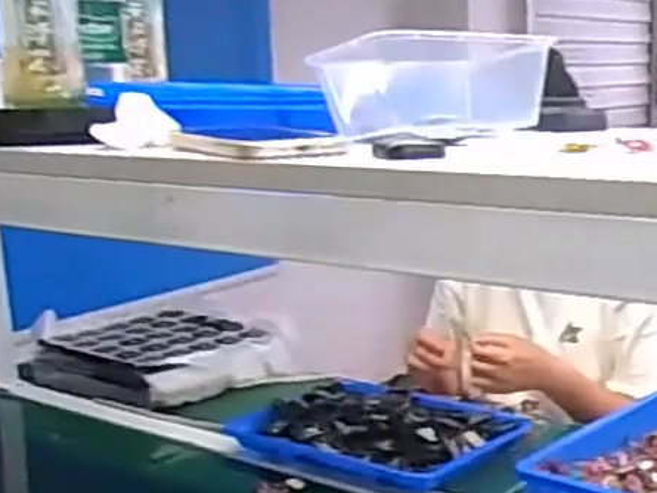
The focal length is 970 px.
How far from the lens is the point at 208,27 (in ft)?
7.375

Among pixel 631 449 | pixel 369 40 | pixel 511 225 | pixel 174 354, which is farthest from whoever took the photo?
pixel 174 354

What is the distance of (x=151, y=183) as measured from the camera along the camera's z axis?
0.618m

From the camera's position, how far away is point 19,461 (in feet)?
5.090

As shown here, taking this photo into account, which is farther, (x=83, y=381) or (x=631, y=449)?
(x=83, y=381)

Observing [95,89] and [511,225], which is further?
[95,89]

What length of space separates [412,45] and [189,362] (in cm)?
82.8

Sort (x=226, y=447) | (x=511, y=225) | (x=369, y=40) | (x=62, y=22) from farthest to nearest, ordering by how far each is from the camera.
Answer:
(x=226, y=447), (x=62, y=22), (x=369, y=40), (x=511, y=225)

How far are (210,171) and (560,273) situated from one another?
8.87 inches

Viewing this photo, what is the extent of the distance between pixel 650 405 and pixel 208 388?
615 millimetres

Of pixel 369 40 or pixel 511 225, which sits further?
pixel 369 40

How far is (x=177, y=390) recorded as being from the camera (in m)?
1.348

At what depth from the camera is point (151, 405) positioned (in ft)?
4.418

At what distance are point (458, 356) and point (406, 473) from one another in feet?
1.268

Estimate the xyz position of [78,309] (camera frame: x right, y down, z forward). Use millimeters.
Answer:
(-382, 99, 1563)

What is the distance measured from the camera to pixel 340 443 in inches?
43.84

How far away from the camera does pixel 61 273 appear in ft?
5.052

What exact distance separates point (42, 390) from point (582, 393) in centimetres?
77.9

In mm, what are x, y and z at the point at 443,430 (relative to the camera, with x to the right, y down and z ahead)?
(133, 213, 1107)

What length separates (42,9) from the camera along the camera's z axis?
79.0 centimetres

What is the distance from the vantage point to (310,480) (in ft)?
3.552

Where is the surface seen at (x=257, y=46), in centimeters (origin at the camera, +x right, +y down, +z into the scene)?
(-16.6, -48.3, 241.3)

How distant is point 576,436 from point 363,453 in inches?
9.70
